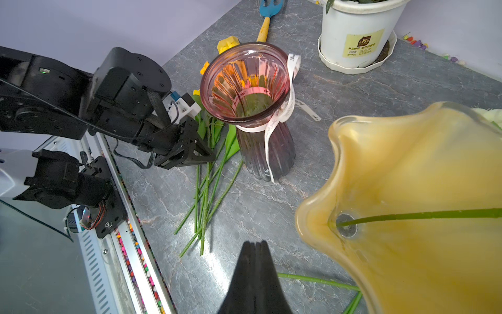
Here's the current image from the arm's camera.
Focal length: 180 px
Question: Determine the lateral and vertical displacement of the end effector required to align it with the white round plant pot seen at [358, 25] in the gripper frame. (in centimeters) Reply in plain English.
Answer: Approximately 18.6 centimeters to the right and 13.7 centimeters up.

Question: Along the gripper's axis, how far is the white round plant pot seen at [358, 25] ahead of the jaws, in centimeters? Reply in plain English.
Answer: Around 31.3 centimeters to go.

